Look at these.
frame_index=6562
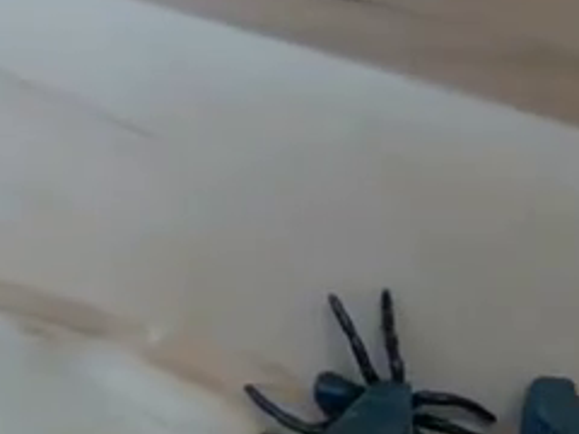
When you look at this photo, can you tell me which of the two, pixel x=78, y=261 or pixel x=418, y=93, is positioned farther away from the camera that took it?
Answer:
Pixel x=78, y=261 is farther.
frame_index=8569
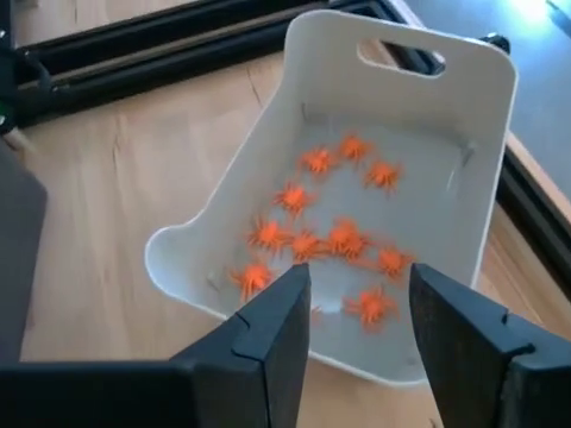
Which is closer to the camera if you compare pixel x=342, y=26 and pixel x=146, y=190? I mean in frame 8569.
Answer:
Pixel x=342, y=26 is in front.
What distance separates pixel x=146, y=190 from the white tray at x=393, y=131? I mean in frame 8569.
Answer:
approx 7.3 inches
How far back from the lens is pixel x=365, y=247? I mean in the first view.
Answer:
About 4.2 inches from the camera.
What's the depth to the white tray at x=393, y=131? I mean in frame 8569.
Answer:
I'd say 11.1 inches.
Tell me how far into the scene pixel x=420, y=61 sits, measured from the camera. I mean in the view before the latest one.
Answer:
Roughly 3.9 inches.
